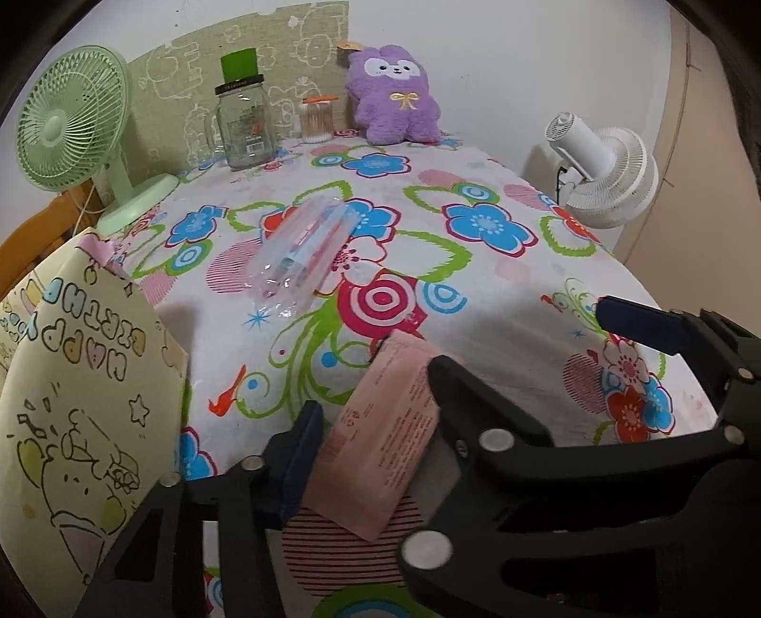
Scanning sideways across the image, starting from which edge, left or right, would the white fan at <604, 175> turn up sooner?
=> Right.
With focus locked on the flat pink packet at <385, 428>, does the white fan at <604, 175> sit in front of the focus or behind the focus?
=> Behind the focus.
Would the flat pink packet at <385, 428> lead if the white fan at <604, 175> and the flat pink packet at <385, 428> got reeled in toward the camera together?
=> Yes.
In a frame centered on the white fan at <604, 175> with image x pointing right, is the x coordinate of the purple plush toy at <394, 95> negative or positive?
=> Negative.
